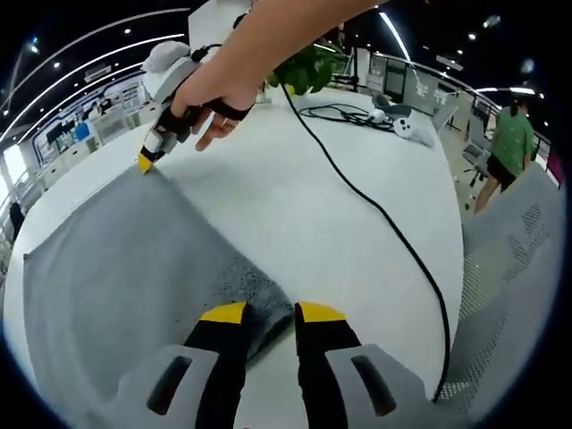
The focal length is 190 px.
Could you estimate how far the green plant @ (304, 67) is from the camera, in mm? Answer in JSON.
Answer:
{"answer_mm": 449}
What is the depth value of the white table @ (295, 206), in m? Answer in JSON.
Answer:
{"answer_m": 0.201}
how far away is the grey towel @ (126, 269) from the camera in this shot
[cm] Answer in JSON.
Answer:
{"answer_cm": 13.6}
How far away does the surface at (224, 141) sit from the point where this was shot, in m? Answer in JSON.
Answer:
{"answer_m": 0.349}
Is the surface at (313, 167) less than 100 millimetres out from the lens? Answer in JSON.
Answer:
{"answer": false}
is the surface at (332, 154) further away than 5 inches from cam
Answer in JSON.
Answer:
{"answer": true}
